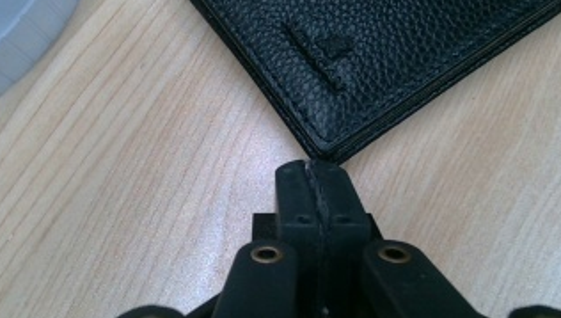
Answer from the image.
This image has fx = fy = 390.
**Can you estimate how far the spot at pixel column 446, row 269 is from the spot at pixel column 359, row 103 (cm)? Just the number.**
5.3

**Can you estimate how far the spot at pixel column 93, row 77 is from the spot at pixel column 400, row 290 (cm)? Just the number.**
12.2

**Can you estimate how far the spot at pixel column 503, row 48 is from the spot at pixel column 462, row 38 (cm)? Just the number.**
2.2

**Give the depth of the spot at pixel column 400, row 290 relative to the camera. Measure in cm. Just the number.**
6.2

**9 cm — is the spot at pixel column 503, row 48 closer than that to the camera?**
no

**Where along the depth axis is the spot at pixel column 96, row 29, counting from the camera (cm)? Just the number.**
14.0

